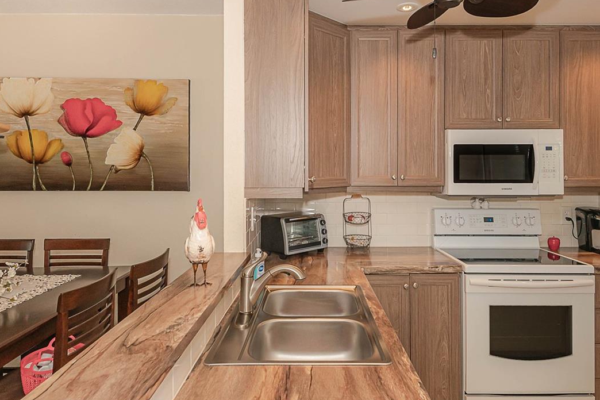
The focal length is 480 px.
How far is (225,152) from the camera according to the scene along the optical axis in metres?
2.41

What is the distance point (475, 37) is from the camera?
3.22m

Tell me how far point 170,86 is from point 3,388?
2.05 meters

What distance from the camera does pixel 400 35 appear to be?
3.18 metres

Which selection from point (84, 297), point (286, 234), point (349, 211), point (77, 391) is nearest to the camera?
point (77, 391)

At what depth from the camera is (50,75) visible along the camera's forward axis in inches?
126

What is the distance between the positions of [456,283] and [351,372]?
1.81 metres

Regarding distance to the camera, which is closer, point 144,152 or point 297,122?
point 297,122

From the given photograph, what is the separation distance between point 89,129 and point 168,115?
0.57m

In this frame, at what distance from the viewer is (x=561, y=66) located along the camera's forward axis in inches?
129

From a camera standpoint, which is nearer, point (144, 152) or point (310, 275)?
point (310, 275)

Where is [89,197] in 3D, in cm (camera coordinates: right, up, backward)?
(-150, 2, -328)

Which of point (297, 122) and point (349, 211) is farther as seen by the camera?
point (349, 211)

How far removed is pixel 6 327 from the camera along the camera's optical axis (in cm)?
182

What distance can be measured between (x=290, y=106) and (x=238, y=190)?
503 mm

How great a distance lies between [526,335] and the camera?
9.71 ft

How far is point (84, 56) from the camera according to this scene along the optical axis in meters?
3.21

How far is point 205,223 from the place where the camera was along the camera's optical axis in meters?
1.84

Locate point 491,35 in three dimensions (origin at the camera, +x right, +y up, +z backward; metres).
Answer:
(1.26, 1.10, -3.23)

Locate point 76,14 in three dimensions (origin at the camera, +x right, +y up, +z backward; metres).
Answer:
(-1.59, 1.32, -3.17)

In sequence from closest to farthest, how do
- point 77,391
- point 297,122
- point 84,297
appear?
point 77,391
point 84,297
point 297,122

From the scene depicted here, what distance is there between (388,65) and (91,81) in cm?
205

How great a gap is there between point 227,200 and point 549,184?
7.09ft
